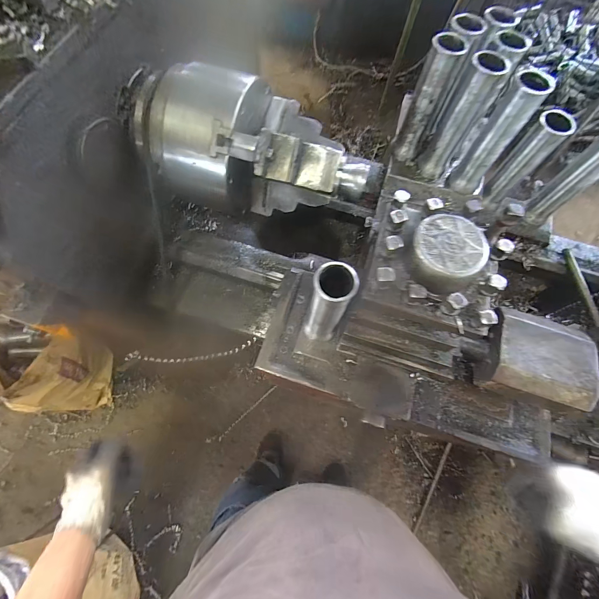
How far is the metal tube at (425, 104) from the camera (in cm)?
52.9
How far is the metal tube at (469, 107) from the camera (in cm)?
51.7
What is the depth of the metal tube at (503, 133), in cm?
51.0
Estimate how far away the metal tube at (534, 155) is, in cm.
54.9
